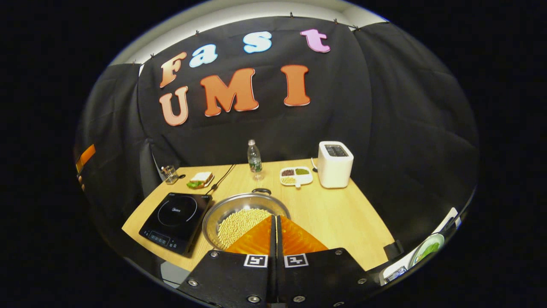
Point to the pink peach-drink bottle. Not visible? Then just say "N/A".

N/A

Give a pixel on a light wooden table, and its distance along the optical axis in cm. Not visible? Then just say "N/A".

(338, 216), 39.1 cm

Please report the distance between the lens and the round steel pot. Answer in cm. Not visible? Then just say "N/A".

42.1

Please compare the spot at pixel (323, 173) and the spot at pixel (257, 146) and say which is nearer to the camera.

spot at pixel (323, 173)

